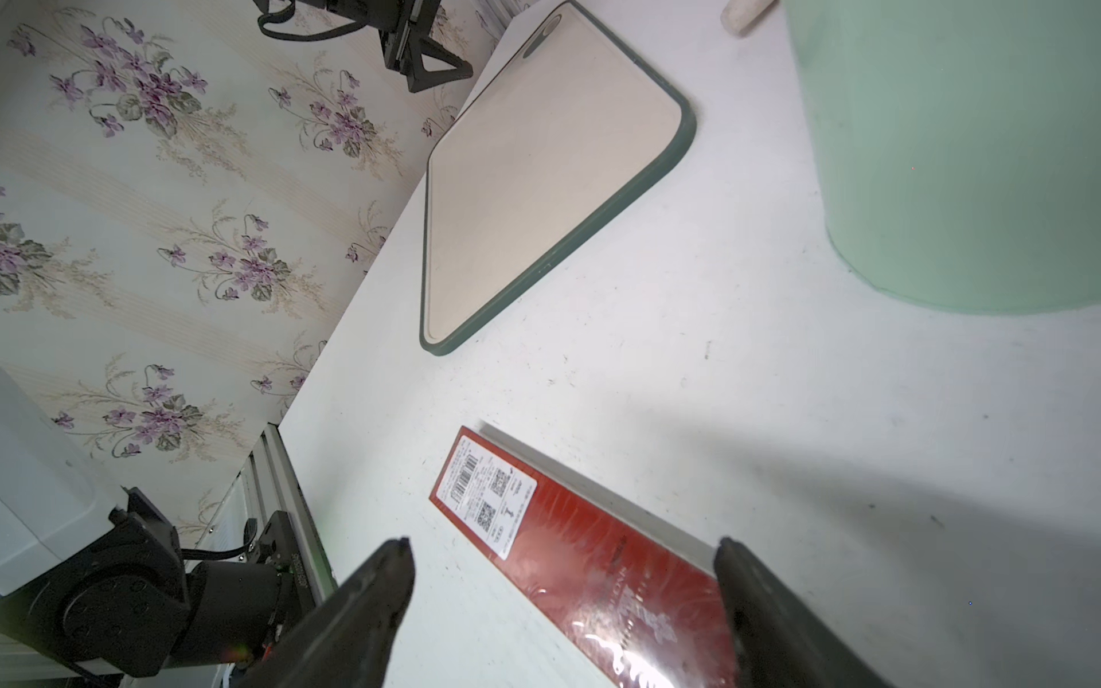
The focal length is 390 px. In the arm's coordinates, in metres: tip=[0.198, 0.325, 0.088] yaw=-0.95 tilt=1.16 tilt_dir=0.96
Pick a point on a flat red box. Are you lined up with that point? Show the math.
Flat red box: pixel (583, 566)
Where the gripper would land if lowered straight down: (666, 580)
Error right in the picture ~ -0.035 m
Error up in the picture ~ 0.006 m
Picture right, in the arm's axes = (cos(yaw), sin(yaw)) = (cos(-0.95), sin(-0.95)) = (0.582, -0.813)
Picture up, in the arm's axes = (-sin(yaw), cos(yaw)) = (0.813, 0.582)
Move = error right * picture right + error up * picture up = -0.035 * (0.582, -0.813) + 0.006 * (0.813, 0.582) = (-0.015, 0.032) m
Goal = tip + move = (0.198, 0.325) + (-0.015, 0.032) = (0.183, 0.357) m
Length of the move = sqrt((-0.015)**2 + 0.032**2) = 0.035 m
Lined up (within 0.02 m)? 0.035 >= 0.02, so no
